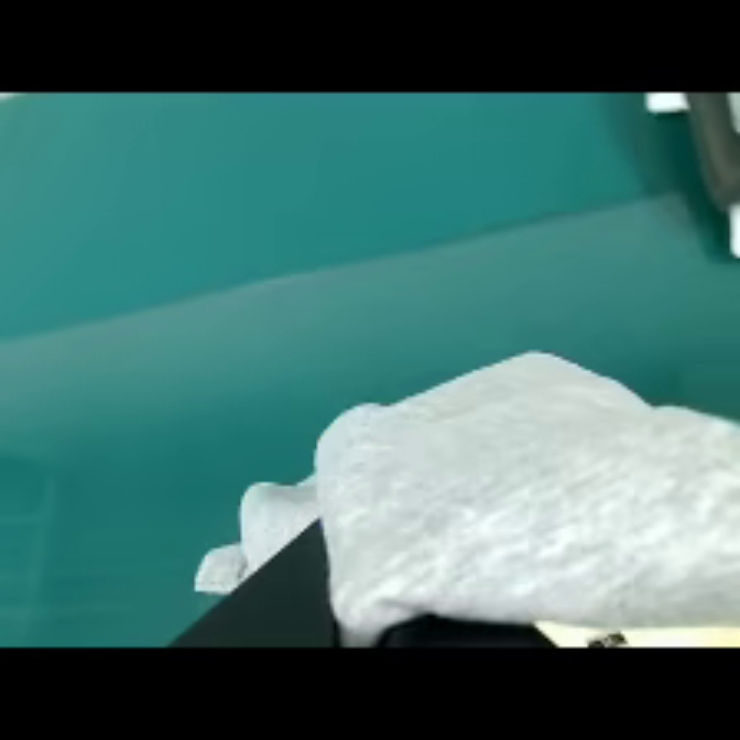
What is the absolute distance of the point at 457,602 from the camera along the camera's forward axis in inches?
3.94

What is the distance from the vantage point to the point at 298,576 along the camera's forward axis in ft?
0.414

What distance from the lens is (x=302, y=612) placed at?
114mm

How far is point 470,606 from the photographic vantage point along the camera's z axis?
0.099 meters

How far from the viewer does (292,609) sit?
11.4 centimetres

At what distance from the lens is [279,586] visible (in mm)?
122

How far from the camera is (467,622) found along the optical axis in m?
0.108
